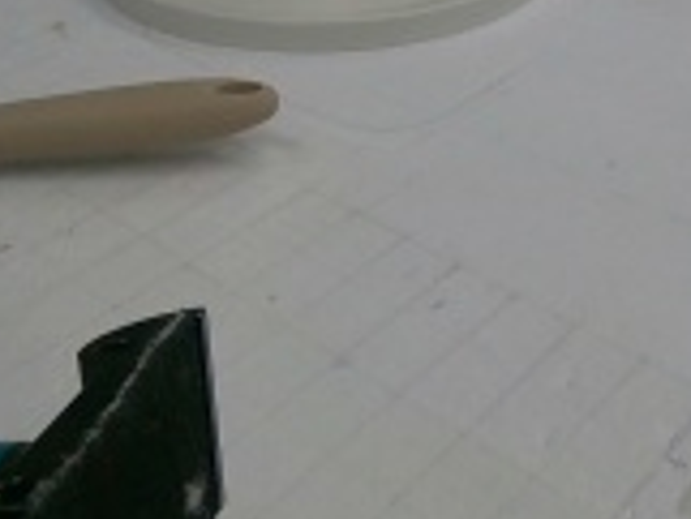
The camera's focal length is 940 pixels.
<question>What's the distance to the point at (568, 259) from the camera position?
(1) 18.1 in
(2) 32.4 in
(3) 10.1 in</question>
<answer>(3) 10.1 in</answer>
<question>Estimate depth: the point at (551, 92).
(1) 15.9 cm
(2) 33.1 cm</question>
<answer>(2) 33.1 cm</answer>
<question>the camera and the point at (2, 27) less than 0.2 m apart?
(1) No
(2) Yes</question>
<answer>(1) No</answer>
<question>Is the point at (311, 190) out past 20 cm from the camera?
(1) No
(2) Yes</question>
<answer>(2) Yes</answer>
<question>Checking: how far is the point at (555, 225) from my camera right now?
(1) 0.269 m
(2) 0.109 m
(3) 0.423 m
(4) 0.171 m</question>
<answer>(1) 0.269 m</answer>
